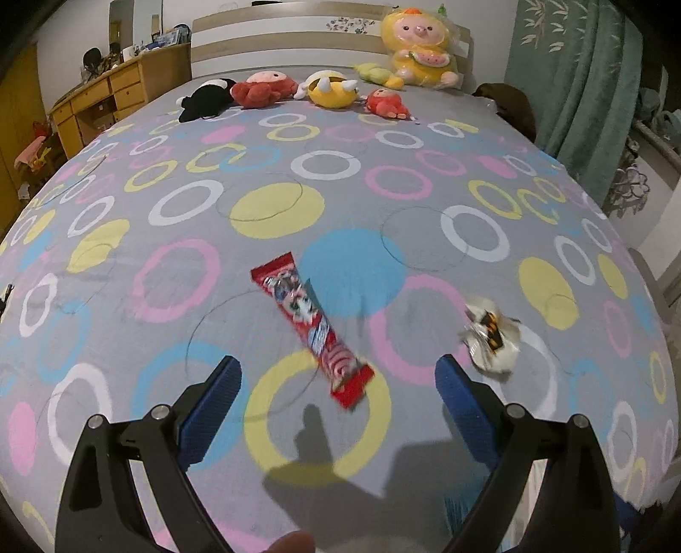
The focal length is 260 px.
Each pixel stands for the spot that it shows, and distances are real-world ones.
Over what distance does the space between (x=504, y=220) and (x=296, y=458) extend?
0.392 metres

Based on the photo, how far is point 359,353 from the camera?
19.5 cm

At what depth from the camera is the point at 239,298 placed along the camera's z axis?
0.215 meters

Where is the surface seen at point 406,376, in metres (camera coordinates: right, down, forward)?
(0.052, 0.069, 0.186)

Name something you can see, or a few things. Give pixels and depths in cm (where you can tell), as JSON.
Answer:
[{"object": "bed", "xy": [127, 212], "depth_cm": 28.4}, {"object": "long red snack wrapper", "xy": [310, 331], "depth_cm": 17.6}, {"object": "wooden desk", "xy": [106, 98]}, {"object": "crumpled silver wrapper", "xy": [491, 335], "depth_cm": 18.6}]

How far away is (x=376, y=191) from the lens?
1.080 feet

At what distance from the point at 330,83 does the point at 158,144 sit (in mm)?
441

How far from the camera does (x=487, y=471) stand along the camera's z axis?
13.7 cm

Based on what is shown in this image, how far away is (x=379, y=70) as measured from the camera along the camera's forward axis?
873mm

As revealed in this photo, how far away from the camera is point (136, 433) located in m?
0.053

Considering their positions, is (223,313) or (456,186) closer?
(223,313)

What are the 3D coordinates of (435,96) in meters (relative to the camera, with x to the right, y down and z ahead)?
(0.443, -0.859, 0.894)

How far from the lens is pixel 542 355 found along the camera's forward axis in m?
0.197

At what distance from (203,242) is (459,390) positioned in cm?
26.7

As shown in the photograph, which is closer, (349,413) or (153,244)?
(349,413)

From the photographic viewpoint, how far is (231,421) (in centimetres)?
15.3

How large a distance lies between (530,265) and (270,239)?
1.056 feet
